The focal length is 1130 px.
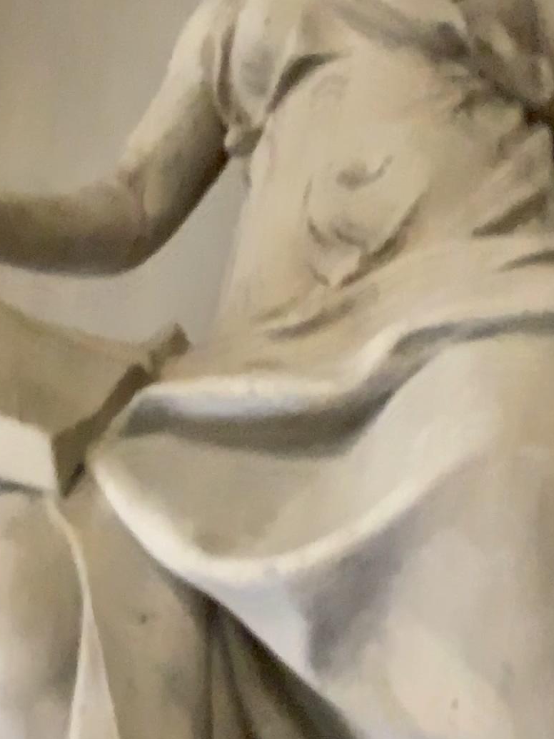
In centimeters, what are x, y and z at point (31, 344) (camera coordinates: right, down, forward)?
(-35, -4, 159)

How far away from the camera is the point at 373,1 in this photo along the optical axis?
2081 millimetres

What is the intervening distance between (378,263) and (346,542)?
2.57ft

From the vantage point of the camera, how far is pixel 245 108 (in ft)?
7.38

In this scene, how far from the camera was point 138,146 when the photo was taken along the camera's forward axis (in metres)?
2.28

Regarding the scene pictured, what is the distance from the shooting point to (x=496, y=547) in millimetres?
1030

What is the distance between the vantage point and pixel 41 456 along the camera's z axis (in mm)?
1400

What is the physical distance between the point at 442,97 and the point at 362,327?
2.27ft

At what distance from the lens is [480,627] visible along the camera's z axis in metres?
1.04

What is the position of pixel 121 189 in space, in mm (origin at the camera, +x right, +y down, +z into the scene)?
(-307, -357, 2211)

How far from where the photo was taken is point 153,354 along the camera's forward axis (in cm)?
168

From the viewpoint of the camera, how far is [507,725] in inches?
41.4

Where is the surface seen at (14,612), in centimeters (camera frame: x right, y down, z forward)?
(-30, 28, 129)

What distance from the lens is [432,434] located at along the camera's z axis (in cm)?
109
